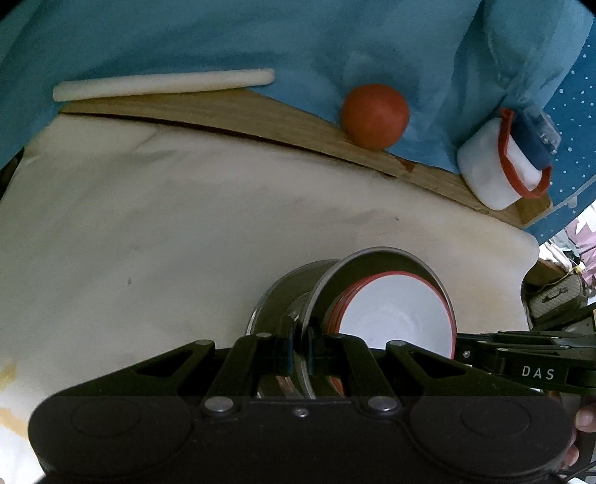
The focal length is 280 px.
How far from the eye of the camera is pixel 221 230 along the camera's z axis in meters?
0.243

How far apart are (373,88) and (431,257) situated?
21.3cm

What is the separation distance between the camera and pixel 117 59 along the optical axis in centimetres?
17.1

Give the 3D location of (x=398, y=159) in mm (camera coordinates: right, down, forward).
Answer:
(111, -105, 283)

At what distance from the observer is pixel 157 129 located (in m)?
0.254

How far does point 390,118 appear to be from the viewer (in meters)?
0.235

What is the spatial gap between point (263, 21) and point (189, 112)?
119 mm

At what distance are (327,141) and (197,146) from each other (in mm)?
139

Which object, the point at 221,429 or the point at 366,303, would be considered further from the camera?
the point at 366,303

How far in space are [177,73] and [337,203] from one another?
22.1 centimetres

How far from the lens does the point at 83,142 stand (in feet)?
0.692

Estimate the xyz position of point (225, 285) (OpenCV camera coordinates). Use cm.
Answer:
(-6.1, 2.6, 22.3)

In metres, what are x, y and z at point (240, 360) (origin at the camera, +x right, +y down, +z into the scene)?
(-0.018, 0.034, 0.081)

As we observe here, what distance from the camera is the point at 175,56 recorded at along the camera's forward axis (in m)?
0.203

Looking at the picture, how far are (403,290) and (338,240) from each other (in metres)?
0.131

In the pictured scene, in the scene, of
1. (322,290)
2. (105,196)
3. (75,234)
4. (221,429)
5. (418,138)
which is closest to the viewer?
(221,429)

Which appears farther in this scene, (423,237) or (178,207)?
(423,237)

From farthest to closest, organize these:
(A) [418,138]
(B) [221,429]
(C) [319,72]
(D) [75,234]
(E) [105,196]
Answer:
(A) [418,138]
(C) [319,72]
(E) [105,196]
(D) [75,234]
(B) [221,429]

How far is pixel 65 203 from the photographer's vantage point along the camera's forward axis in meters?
0.193

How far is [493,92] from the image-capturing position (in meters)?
0.240

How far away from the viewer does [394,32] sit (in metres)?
0.187

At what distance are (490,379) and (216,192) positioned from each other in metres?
0.260

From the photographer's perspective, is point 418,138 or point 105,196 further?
point 418,138
